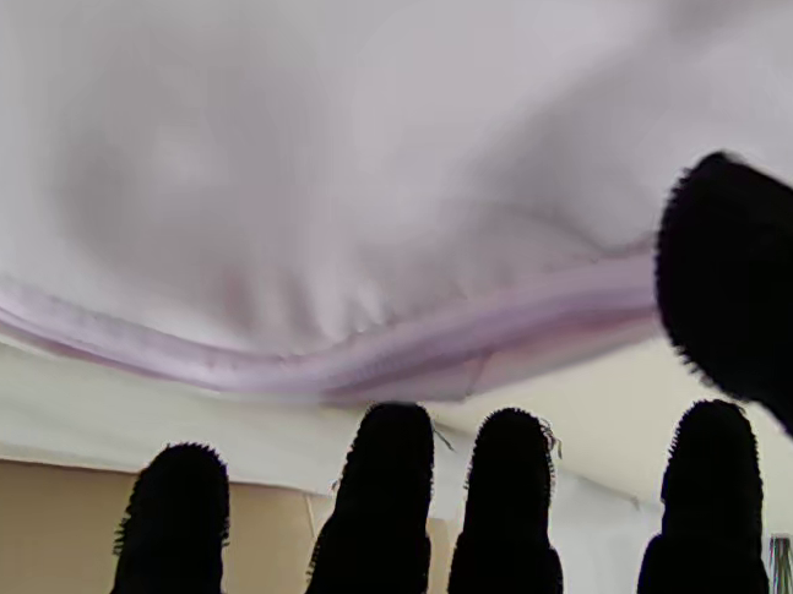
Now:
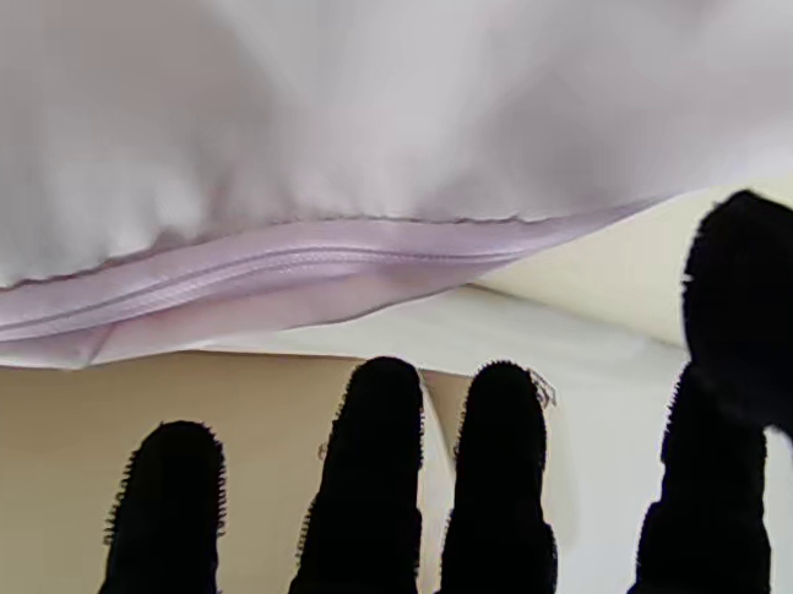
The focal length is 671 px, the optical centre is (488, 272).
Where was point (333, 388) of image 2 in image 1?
[254, 521]
